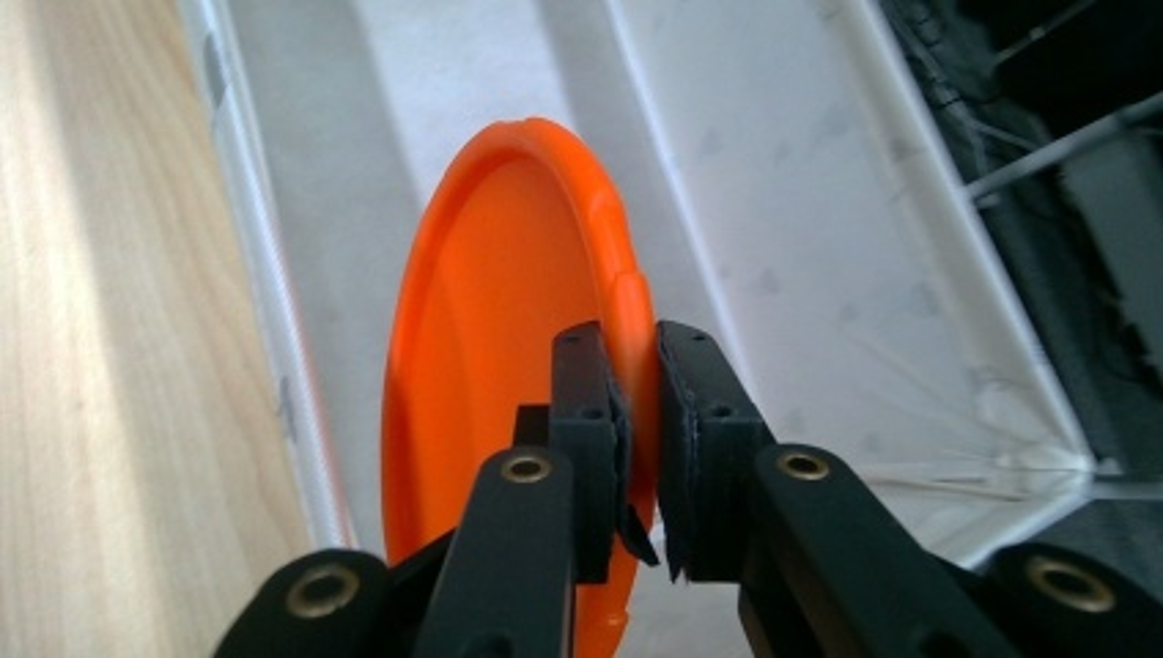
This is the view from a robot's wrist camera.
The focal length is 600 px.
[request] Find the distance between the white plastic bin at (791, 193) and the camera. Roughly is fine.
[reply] 34 centimetres
